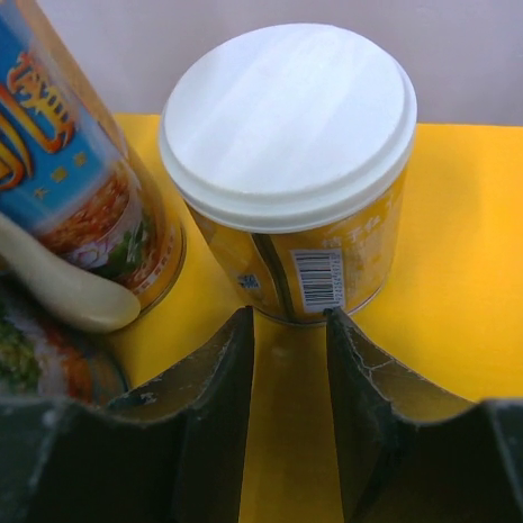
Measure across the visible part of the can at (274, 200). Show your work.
Actual span: about 8.6 cm
Endpoints: (256, 308), (306, 24)
Span in the image = sqrt((306 - 256)^2 + (308 - 24)^2) = 288 px
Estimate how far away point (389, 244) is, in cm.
13.3
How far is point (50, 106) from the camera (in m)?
0.098
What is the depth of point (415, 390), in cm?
8.0
